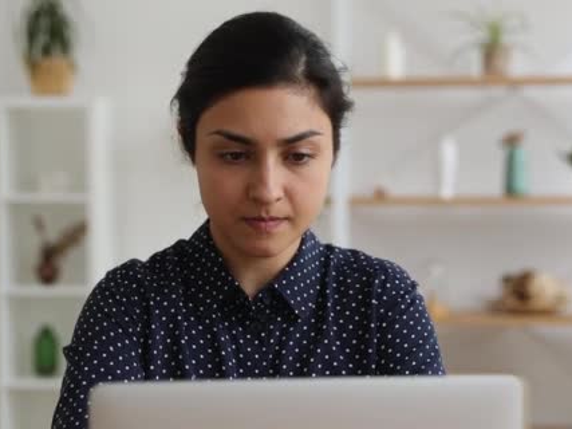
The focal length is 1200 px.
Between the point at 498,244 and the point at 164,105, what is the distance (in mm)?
1320

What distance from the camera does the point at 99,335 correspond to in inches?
54.7

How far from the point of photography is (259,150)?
1.33 m

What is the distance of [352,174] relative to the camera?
4.36 metres

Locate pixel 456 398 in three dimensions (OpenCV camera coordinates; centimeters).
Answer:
(13, 14, 93)

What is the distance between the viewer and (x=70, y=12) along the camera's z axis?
4.41m

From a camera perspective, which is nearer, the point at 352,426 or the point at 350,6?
the point at 352,426

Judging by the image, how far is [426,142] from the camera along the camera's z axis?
4.33 meters

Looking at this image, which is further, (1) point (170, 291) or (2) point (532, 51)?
(2) point (532, 51)

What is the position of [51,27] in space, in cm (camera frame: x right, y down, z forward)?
(-83, -66, 425)

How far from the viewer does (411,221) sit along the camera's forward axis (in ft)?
14.3

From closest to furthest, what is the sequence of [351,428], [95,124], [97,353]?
1. [351,428]
2. [97,353]
3. [95,124]

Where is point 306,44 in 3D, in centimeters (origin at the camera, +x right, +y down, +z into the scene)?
(2, -20, 145)

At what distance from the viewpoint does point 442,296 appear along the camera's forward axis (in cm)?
429

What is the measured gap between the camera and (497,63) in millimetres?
4098

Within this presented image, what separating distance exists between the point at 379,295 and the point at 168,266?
0.88 feet

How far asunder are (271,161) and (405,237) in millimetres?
3079

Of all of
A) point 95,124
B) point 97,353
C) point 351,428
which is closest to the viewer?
point 351,428

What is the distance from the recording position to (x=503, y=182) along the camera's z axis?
4298 mm

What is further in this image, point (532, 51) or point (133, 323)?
point (532, 51)

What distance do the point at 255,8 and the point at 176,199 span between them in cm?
76

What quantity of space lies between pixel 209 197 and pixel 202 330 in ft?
0.61

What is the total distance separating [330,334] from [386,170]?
115 inches
